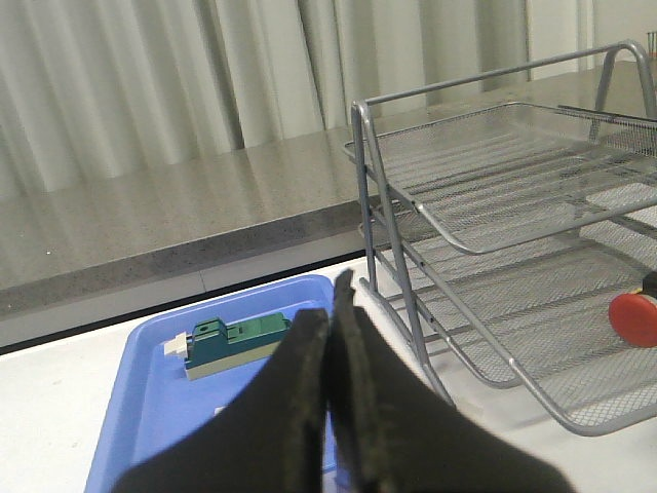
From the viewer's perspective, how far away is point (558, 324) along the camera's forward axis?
49.3 centimetres

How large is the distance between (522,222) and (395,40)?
0.90 meters

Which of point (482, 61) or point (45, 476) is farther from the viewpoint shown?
point (482, 61)

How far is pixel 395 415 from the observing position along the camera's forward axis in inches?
2.70

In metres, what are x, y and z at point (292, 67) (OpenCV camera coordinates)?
(-0.083, -0.355, 1.136)

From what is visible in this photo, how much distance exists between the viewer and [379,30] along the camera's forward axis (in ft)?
3.96

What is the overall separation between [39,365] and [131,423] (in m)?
0.22

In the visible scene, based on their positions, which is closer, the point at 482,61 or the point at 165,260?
the point at 165,260

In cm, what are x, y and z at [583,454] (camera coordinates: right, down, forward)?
(19.2, 17.3, 38.6)

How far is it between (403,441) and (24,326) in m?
0.74

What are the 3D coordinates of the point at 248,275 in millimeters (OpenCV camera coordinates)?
(-114, 71, 718)

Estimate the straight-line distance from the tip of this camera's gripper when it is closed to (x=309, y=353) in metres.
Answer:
0.03

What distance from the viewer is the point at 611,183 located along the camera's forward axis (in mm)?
452

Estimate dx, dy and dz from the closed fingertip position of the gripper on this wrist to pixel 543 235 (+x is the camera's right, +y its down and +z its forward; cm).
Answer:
(16.3, -2.6, 26.9)

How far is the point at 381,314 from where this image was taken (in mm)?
595

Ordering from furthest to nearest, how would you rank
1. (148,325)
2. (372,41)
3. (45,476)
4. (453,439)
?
(372,41) → (148,325) → (45,476) → (453,439)

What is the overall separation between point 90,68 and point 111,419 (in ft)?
2.67

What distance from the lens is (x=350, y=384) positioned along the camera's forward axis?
8.2cm

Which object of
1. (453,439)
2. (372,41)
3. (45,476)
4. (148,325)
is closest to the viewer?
(453,439)

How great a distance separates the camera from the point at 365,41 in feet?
3.91

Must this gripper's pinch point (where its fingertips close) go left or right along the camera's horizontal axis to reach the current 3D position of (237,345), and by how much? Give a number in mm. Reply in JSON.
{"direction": "left", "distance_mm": 97}

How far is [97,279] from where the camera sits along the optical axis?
66.6cm

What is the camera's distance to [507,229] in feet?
1.34

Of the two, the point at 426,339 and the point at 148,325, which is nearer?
the point at 426,339

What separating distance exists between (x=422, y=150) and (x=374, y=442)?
600mm

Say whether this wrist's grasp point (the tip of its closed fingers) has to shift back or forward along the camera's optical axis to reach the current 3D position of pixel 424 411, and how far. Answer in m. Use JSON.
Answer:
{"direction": "back", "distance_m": 0.046}

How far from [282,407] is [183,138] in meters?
1.12
